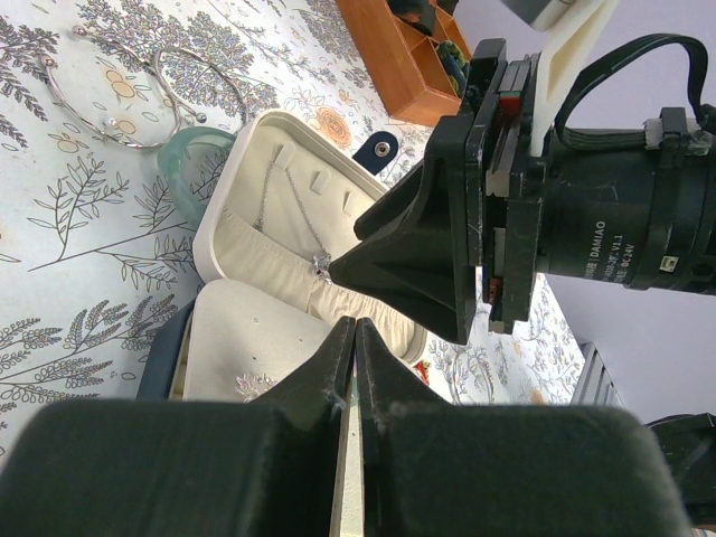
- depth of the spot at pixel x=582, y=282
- 0.706 metres
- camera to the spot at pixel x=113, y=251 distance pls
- 0.191 metres
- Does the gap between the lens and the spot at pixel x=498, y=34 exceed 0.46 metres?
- Yes
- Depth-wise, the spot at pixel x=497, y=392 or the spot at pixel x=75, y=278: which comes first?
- The spot at pixel x=75, y=278
